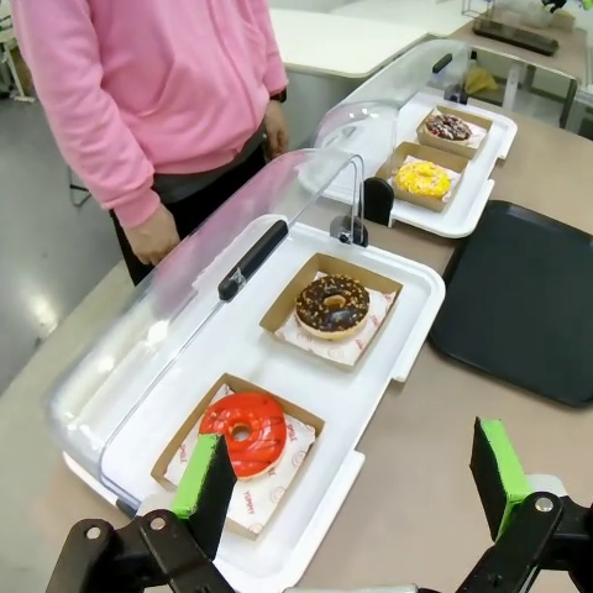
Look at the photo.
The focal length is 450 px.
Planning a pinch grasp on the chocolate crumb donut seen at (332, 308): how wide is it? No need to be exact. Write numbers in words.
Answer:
Nine centimetres.
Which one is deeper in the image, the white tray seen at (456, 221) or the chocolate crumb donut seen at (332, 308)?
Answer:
The white tray.
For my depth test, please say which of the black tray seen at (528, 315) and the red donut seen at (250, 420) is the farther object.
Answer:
The black tray.
